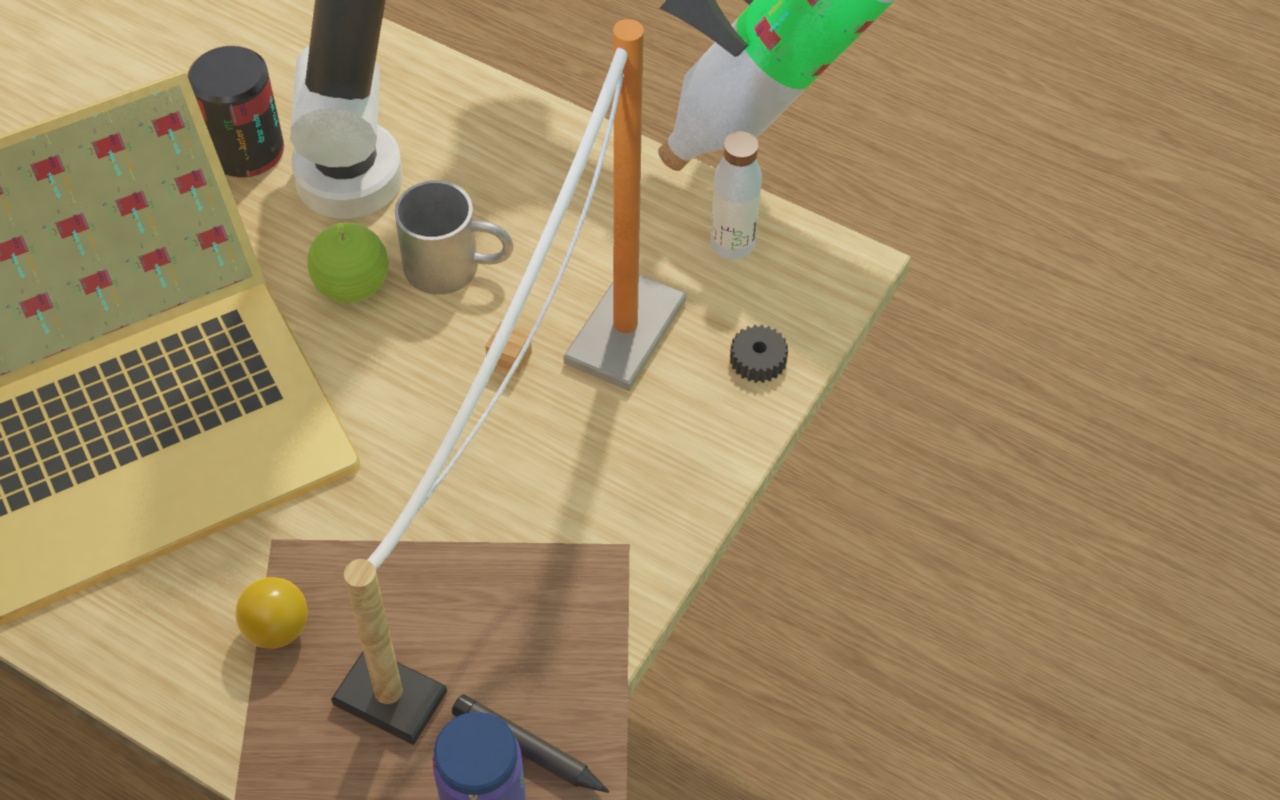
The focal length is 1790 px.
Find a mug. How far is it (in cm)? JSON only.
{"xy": [448, 252], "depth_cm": 160.1}
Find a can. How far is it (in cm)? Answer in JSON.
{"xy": [238, 109], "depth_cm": 164.5}
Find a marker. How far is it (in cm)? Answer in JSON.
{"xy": [538, 749], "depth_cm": 137.6}
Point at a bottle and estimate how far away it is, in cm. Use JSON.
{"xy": [762, 70], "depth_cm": 156.2}
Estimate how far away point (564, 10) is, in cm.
272.6
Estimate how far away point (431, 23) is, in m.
2.71
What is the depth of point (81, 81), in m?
1.79
